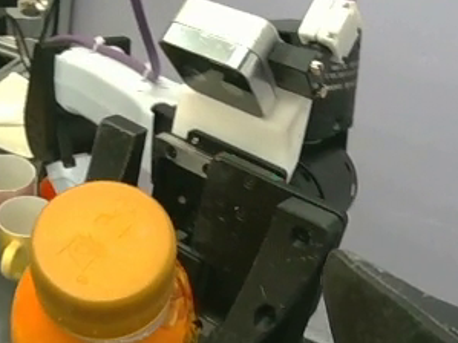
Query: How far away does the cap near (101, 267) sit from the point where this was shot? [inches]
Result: about 6.1 inches
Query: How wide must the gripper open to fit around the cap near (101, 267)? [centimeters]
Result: about 3.7 centimeters
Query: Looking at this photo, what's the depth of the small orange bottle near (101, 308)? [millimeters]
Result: about 152 millimeters
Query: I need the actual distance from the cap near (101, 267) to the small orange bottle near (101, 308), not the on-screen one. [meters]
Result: about 0.011 meters
